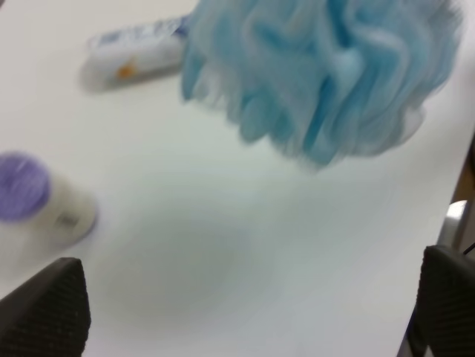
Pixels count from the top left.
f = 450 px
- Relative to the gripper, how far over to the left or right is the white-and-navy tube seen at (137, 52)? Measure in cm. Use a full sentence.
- The horizontal offset in the image from the tool tip to the white-and-navy tube seen at (137, 52) is 10.6 centimetres to the left.
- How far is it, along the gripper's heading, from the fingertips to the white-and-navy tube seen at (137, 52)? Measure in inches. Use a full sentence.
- Along the tool axis, the white-and-navy tube seen at (137, 52) sits beyond the tool tip by 15.6 inches.
